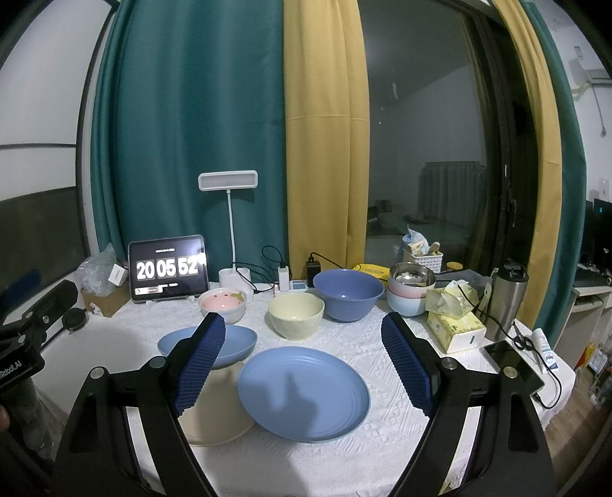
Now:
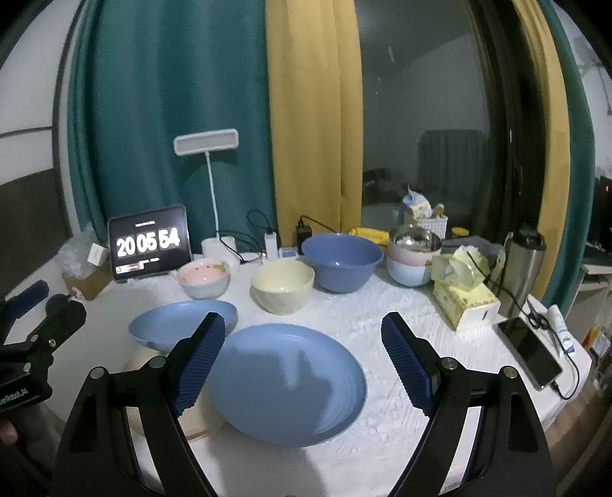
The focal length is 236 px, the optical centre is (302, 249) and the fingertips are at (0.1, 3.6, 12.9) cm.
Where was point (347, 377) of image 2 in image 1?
[352, 391]
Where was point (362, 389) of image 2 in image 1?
[366, 400]
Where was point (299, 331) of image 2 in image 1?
[310, 353]
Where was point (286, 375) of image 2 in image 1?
[299, 389]
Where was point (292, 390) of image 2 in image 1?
[305, 400]
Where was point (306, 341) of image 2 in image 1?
[316, 361]
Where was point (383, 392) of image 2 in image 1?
[383, 403]
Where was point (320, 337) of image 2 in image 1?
[328, 358]
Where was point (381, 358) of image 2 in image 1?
[381, 375]
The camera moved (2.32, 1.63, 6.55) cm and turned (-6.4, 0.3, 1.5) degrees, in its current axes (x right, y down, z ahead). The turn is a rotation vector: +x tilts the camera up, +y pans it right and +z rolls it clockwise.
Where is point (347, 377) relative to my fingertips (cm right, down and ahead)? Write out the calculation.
In image 1: (352, 391)
Lens distortion: too large to triangulate
Depth ≈ 27.5 cm
Right of the camera ≈ 5.9 cm
Down from the camera ≈ 17.0 cm
Offset = (right, down, depth) − fingertips = (5.9, 17.0, 27.5) − (0.1, 3.6, 12.9) = (5.8, 13.4, 14.6) cm
Between the fingers? no
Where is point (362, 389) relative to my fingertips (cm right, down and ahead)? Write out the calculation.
In image 1: (366, 400)
Lens distortion: too large to triangulate
Depth ≈ 24.5 cm
Right of the camera ≈ 7.3 cm
Down from the camera ≈ 17.1 cm
Offset = (right, down, depth) − fingertips = (7.3, 17.1, 24.5) − (0.1, 3.6, 12.9) = (7.2, 13.5, 11.6) cm
Between the fingers? no
